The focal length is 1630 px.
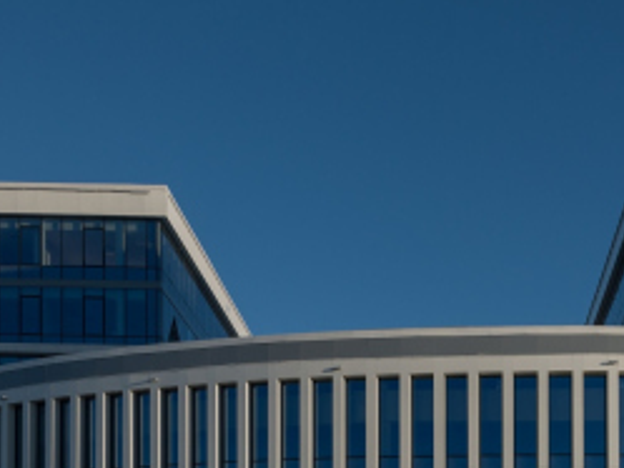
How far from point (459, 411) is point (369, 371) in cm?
382

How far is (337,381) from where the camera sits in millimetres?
61851

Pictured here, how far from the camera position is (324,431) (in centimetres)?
6207

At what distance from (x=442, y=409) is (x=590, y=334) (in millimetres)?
6196

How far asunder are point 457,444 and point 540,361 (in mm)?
4365

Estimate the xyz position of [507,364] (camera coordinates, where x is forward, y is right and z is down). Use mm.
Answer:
(59617, 7207, 4813)

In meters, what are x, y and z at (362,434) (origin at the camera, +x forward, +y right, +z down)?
(61.27, 1.88, 7.57)

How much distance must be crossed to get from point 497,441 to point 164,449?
1426 centimetres

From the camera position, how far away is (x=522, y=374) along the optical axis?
5958cm

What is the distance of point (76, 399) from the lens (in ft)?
225

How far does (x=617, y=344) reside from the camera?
193 feet

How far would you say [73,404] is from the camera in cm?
6873

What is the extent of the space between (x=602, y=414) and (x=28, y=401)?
2557 cm

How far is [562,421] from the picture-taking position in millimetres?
58891

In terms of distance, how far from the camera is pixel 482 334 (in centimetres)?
6016

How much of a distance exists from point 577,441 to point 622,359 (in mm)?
3444

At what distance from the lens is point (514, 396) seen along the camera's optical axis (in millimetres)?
59570

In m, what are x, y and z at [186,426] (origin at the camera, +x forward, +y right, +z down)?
(65.13, -4.95, 7.68)
